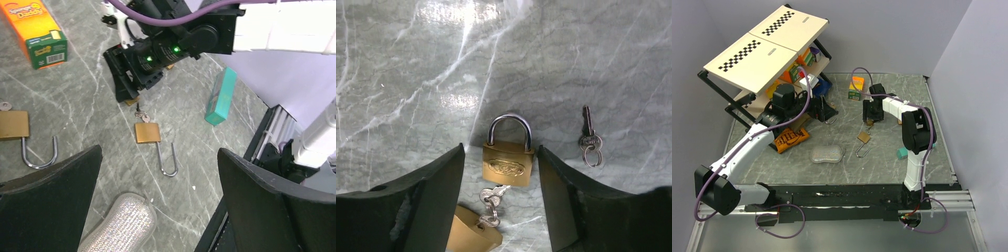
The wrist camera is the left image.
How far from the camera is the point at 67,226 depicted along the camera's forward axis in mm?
101

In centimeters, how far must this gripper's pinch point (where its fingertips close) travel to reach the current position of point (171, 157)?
33.3

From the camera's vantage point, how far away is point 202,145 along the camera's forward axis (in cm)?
52.8

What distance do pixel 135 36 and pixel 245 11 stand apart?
0.685 feet

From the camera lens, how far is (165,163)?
0.47m

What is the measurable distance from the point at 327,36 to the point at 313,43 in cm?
1.4

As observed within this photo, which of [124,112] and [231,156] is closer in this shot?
[231,156]

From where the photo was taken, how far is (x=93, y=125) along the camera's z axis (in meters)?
0.43

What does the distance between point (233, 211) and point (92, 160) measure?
9.0 cm

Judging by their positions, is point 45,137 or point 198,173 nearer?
point 45,137

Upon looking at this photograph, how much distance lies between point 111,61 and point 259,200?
355mm

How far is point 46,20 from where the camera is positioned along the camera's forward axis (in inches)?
15.79

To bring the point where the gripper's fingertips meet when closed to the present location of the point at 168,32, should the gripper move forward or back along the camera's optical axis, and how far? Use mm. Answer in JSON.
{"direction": "forward", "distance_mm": 166}

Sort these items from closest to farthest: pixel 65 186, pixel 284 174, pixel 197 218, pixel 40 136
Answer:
1. pixel 65 186
2. pixel 40 136
3. pixel 197 218
4. pixel 284 174

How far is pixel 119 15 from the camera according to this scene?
1.175 ft

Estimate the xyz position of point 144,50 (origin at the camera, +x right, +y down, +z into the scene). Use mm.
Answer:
(-39, -133, 357)

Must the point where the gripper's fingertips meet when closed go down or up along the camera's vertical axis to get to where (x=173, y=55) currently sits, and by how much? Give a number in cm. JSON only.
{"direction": "up", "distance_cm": 13.3}

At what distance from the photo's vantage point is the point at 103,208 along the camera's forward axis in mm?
377

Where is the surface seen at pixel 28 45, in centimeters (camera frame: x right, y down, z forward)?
(-25.1, -14.7, 36.8)

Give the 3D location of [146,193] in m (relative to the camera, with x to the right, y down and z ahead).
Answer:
(-0.043, 0.137, 0.421)

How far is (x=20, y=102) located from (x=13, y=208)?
403mm

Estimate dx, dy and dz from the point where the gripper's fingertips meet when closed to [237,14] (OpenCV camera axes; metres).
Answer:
(0.093, -0.158, 0.103)

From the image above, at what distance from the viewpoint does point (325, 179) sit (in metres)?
0.69

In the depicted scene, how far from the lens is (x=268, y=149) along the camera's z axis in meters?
0.62

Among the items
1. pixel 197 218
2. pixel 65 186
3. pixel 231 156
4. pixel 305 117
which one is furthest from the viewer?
pixel 305 117

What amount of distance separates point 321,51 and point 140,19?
0.769ft

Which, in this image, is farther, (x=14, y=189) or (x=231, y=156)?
(x=231, y=156)
